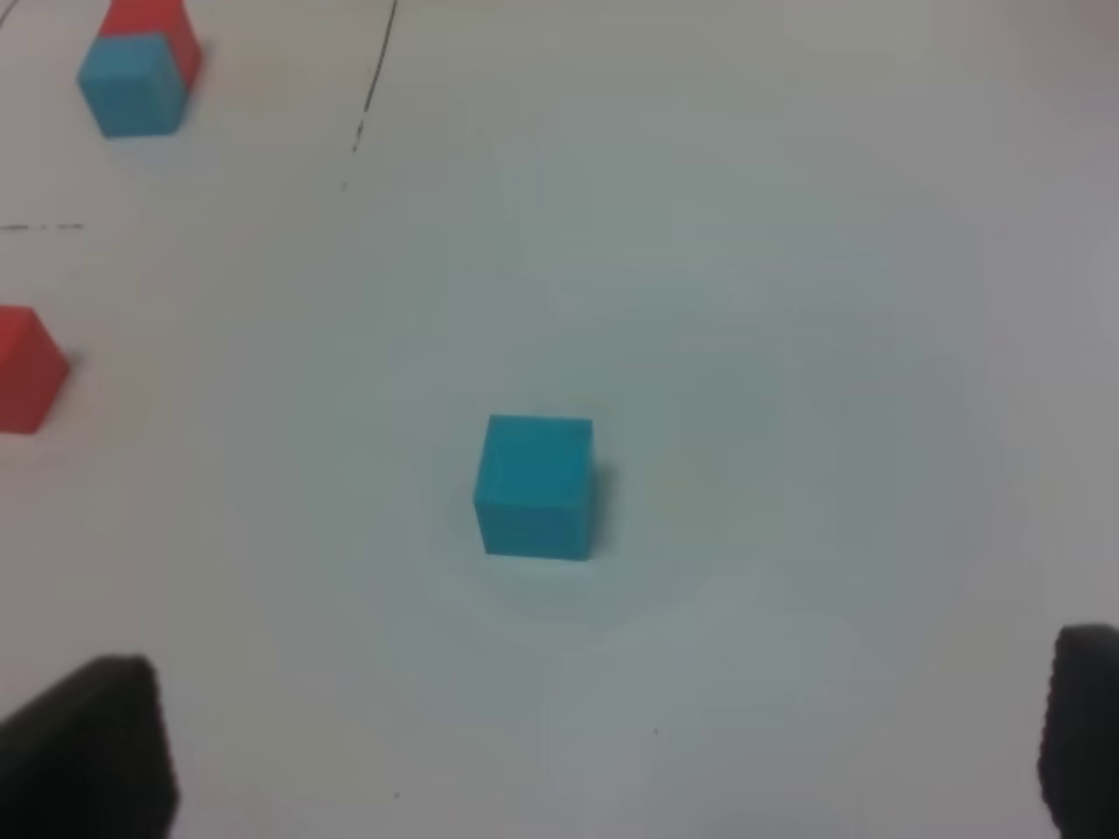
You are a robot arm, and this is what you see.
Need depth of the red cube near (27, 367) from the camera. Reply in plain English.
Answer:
Around 45.0cm.
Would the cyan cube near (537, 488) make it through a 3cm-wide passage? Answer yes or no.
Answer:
no
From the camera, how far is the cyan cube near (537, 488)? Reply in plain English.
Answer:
That's 38.5cm.
